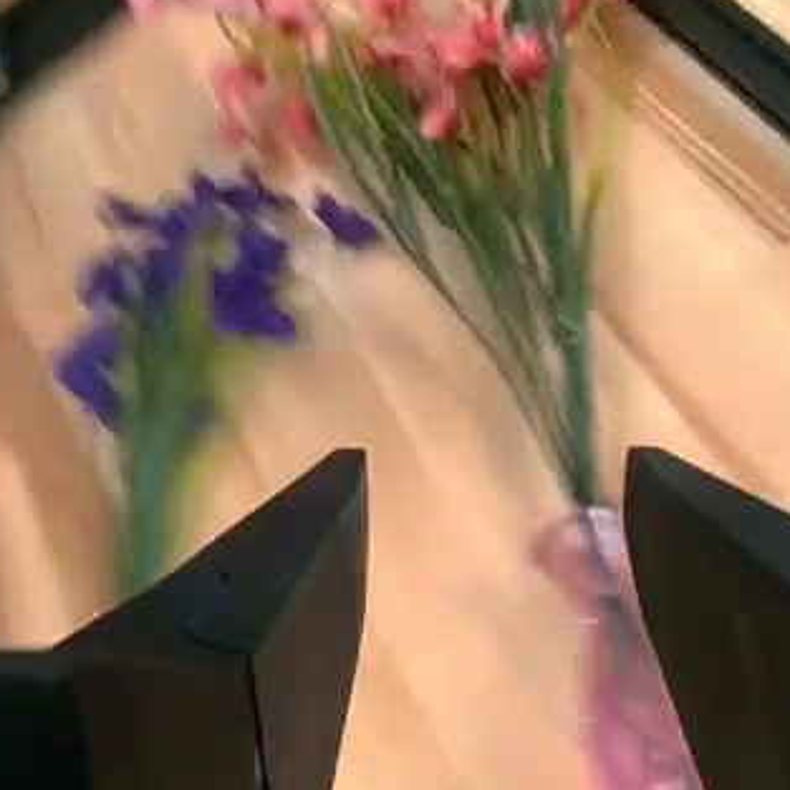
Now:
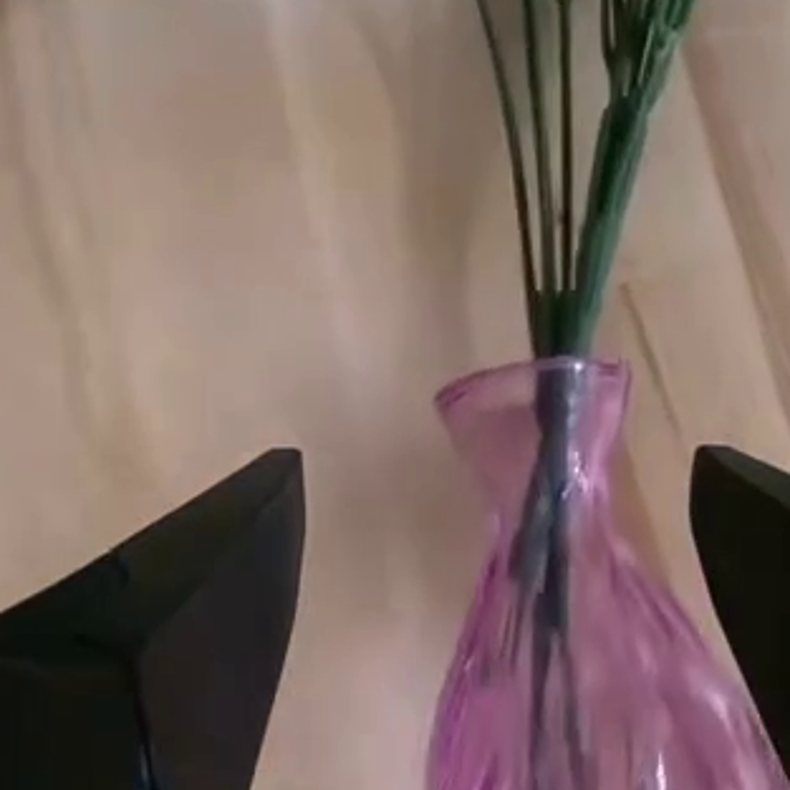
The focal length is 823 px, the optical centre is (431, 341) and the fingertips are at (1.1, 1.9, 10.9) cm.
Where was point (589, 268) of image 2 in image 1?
[584, 447]
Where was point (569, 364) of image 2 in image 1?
[597, 512]
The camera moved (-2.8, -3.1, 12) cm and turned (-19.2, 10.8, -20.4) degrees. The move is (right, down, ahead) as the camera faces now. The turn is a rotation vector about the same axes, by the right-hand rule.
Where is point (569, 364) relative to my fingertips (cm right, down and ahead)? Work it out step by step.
Match in image 1: (597, 512)
Lens distortion: small
Without the rotation = (597, 512) rotated by (19.2, -10.8, 20.4) degrees = (421, 256)
Shift in x = 421 - 569 = -148 px
Pixels from centre = 421 - 431 = -10 px
Depth = (focal length × move right - pixels from centre × move ahead) / shift = (823 × (-2.8) - (-10) × 12) / (-148) = (-2304.4 - (-120)) / (-148) = -2184.4 / (-148) = 14.8 cm
Right of the camera = (x - centre x) × depth / focal length = (569 - 431) × 14.8 / 823 = 2.5 cm
Down from the camera = (y - centre y) × depth / focal length = (364 - 341) × 14.8 / 823 = 0.4 cm
Offset = (right, down, depth) - fingertips = (2.5, 0.4, 14.8) - (1.1, 1.9, 10.9) = (1.4, -1.5, 3.9) cm
If I closed now, would that point be between the fingertips? no
